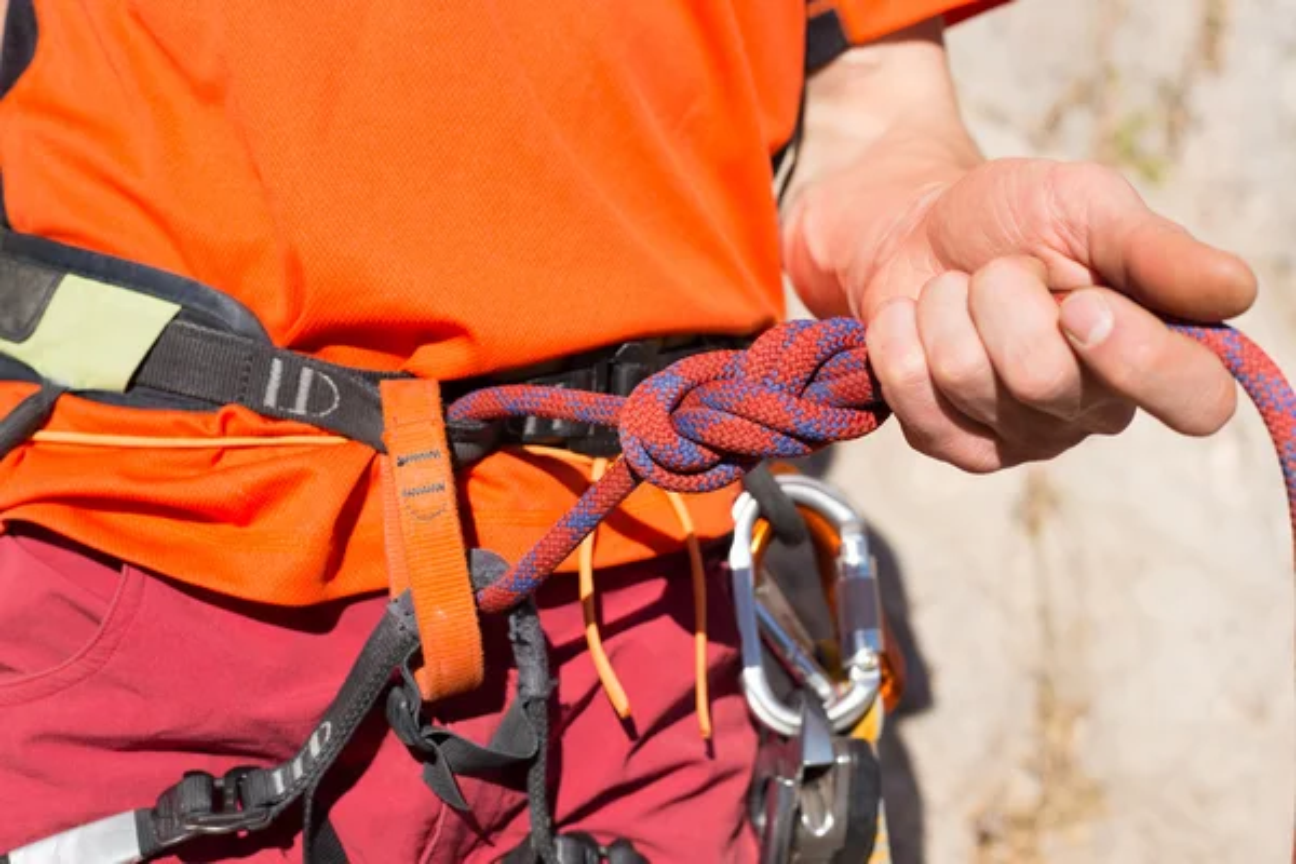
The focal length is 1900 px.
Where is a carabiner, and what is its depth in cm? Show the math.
Location: (847, 605)
Endpoints: (798, 476), (837, 731)
Apparent span = sqrt((837 - 798)^2 + (731 - 476)^2) = 258 px
Physical span ≈ 9.8 cm
Depth = focal length * physical span / apparent span = 1900 * 9.8 / 258 = 72.2 cm
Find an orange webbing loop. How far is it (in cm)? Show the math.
Location: (428, 536)
Endpoints: (402, 379), (454, 692)
Apparent span = sqrt((454 - 402)^2 + (692 - 379)^2) = 317 px
Physical span ≈ 10.2 cm
Depth = focal length * physical span / apparent span = 1900 * 10.2 / 317 = 61.1 cm
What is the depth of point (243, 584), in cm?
60.8
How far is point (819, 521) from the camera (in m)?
0.751
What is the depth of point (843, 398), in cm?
54.3
